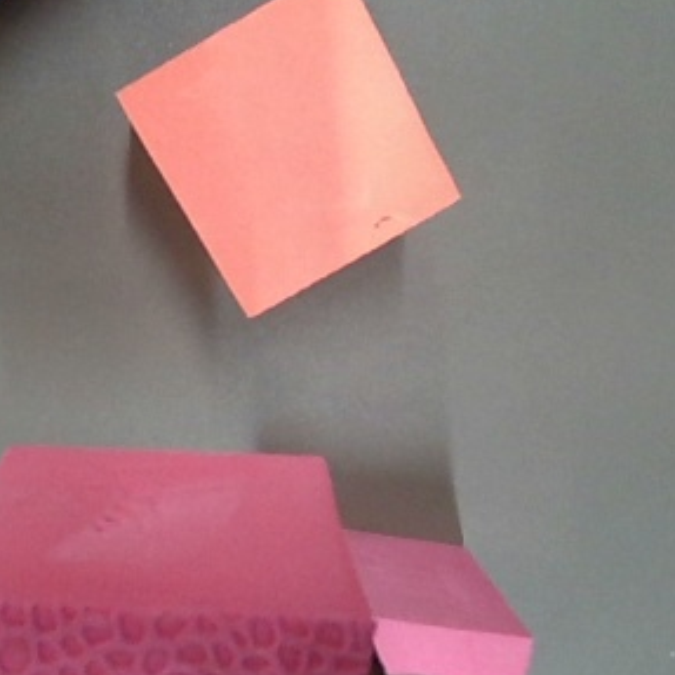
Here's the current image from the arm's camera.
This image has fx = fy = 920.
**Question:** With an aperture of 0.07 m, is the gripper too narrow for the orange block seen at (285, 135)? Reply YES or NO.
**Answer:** NO

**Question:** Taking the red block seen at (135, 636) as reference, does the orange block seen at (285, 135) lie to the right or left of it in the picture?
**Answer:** right

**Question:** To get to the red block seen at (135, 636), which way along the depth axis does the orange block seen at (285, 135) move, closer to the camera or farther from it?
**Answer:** closer

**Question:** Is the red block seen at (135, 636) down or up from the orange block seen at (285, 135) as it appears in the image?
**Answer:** down

